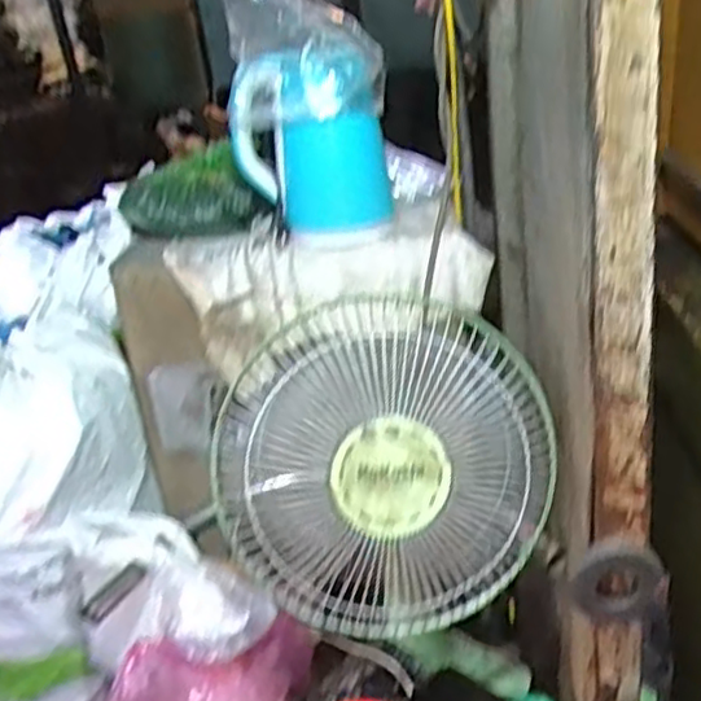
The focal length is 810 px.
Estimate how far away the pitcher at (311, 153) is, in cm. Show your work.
Edges: (311, 43), (311, 239)
Real span: about 27.0 cm
Span in pixels = 239 - 43 = 196 px
Distance from the camera = focal length * real span / span in pixels = 810 * 27.0 / 196 = 111.6 cm
